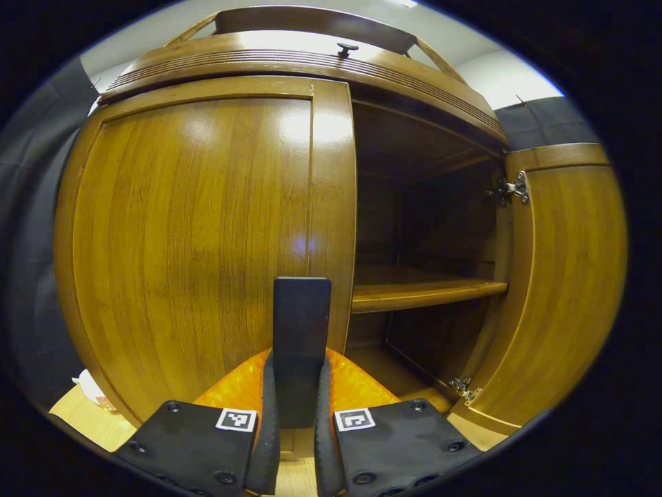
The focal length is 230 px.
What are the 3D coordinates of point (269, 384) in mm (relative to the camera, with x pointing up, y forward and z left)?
(-79, 90, 28)

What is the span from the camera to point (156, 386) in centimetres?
12.2

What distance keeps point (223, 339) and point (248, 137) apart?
0.18 meters

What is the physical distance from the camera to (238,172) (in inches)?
5.54

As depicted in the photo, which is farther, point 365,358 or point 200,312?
point 365,358

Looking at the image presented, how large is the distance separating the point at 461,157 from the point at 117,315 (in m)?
0.50

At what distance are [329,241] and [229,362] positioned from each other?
13.6 centimetres

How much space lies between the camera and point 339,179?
0.16m

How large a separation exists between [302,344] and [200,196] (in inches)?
5.19

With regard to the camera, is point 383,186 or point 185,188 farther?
point 383,186

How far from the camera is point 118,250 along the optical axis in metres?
0.11

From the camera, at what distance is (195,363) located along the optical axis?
0.14 metres

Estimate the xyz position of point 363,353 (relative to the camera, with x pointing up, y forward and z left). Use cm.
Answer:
(-31.6, 52.8, -9.9)

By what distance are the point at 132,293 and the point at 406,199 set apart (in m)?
0.57

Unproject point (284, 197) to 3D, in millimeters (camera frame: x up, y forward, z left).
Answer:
(41, 151, 32)

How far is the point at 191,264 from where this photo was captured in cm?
13.5

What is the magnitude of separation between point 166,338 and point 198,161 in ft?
0.54

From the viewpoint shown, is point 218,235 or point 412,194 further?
point 412,194

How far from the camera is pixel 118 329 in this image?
0.371 ft

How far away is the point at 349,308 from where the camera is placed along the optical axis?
6.27 inches

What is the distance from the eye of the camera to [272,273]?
0.15 meters
